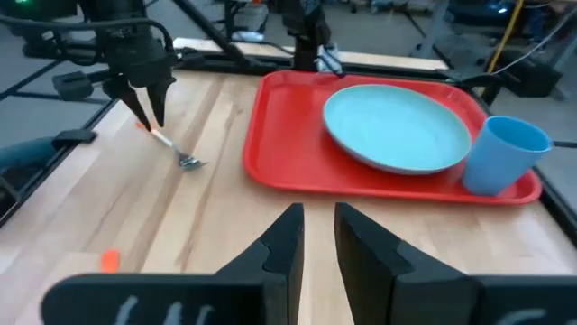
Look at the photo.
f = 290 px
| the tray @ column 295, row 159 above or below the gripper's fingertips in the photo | above |
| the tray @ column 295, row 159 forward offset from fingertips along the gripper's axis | 33.8 cm |
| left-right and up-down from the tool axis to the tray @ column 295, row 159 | 0.1 cm to the left, 9.8 cm down |
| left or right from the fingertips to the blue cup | right |
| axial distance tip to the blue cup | 24.9 cm |
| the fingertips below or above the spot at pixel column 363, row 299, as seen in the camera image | above |
